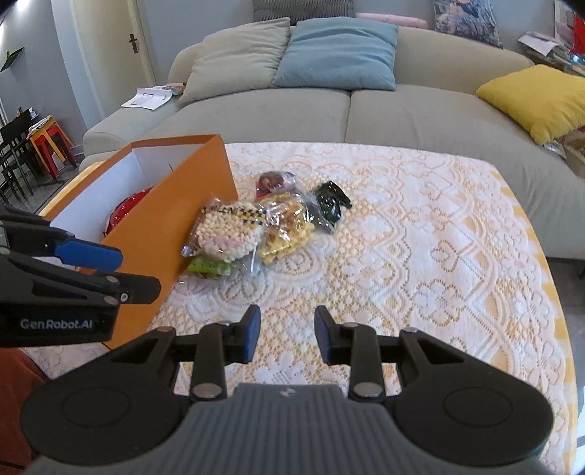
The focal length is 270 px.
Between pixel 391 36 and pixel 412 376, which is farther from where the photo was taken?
pixel 391 36

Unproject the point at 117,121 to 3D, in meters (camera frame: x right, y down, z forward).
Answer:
(-0.685, -0.504, 0.863)

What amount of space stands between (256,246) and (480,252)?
0.288 meters

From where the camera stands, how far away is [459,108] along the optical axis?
65.6 centimetres

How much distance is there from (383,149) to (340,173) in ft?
0.431

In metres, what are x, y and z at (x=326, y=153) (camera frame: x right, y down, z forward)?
(0.074, -0.182, 0.511)

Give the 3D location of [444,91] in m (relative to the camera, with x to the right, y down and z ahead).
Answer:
(0.602, -0.596, 0.804)

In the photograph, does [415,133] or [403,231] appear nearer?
[403,231]

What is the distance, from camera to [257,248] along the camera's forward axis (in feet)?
0.983

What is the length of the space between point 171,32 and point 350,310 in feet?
5.962

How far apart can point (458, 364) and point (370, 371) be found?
0.085 feet

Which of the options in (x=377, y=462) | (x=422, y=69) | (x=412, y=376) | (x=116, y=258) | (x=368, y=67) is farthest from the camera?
(x=422, y=69)

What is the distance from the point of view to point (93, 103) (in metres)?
1.777

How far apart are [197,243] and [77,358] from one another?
225 mm

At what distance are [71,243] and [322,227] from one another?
0.946 ft

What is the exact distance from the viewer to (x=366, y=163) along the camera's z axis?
47.1cm

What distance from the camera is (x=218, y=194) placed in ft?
1.222

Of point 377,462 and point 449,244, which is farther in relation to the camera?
point 449,244

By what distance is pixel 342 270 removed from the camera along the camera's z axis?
308mm

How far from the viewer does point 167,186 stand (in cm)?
28.0

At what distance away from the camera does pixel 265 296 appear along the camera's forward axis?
0.974 feet

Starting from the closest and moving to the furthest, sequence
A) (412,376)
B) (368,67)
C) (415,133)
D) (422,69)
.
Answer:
(412,376)
(415,133)
(368,67)
(422,69)

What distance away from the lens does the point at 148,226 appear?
0.865ft
